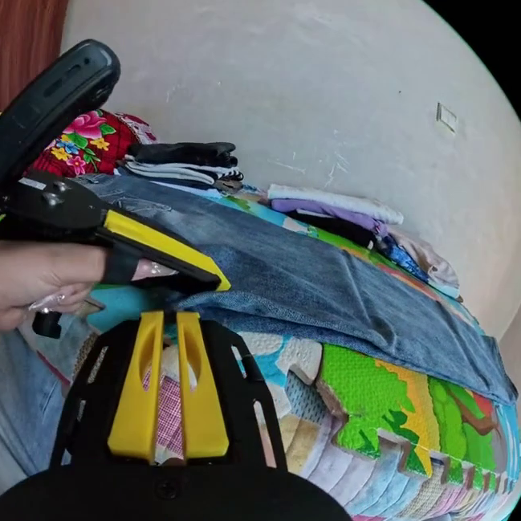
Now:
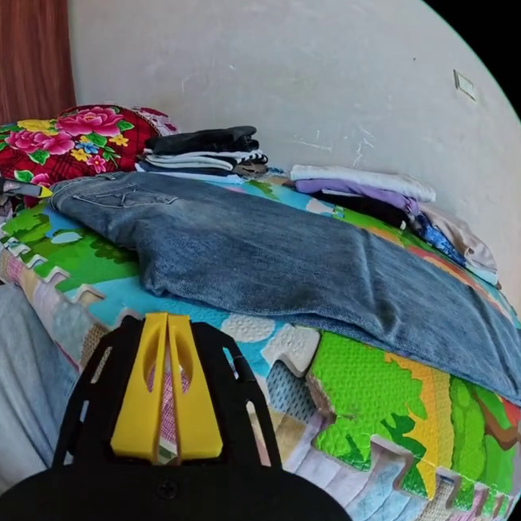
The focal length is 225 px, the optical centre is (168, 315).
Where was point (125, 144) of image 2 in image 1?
[106, 148]
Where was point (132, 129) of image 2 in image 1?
[113, 134]
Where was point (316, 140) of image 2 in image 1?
[291, 161]
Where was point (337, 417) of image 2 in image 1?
[349, 416]
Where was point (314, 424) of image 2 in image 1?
[326, 425]
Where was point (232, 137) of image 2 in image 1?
[216, 152]
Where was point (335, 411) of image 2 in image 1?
[347, 411]
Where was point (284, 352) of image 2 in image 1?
[295, 362]
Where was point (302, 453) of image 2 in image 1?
[318, 452]
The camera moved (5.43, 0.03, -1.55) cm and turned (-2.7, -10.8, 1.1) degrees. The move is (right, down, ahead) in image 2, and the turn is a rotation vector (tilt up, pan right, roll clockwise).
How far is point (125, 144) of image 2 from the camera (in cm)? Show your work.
Match in image 1: (106, 148)
Lens distortion: too large to triangulate
Depth ~ 76.7 cm
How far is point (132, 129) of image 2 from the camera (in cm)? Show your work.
Match in image 1: (113, 134)
Lens distortion: too large to triangulate
Depth ~ 78.9 cm
